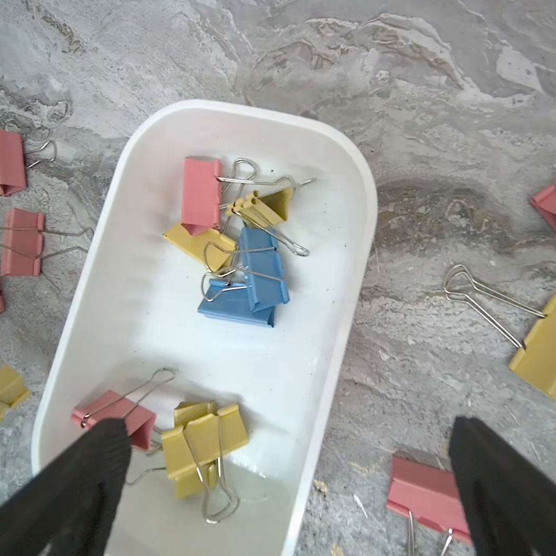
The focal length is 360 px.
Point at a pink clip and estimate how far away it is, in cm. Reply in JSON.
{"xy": [201, 186], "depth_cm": 25.4}
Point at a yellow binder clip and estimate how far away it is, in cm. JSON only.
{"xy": [554, 349], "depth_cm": 20.2}
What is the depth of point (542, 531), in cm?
6.5
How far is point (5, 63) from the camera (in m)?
0.35
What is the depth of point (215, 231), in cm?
25.3
